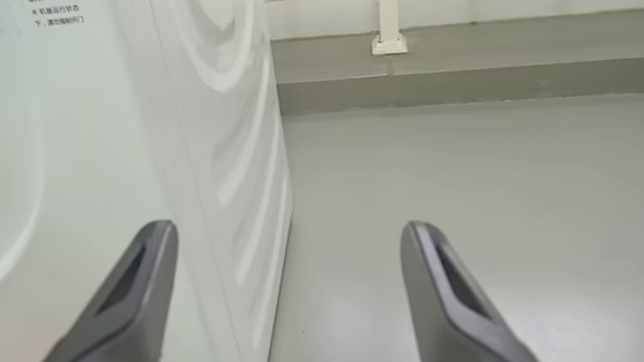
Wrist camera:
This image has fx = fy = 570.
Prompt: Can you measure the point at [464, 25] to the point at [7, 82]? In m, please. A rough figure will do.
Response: 1.04 m

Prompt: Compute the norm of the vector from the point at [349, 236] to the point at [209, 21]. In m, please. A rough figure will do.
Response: 0.43 m

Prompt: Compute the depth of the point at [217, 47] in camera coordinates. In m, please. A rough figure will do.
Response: 0.46 m

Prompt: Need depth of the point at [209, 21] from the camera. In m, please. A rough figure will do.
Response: 0.44 m

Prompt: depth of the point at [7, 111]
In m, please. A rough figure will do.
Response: 0.34 m

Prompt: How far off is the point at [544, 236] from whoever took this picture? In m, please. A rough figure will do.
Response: 0.77 m

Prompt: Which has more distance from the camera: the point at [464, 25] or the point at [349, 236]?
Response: the point at [464, 25]

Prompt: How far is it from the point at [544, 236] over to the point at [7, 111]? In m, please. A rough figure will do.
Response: 0.66 m

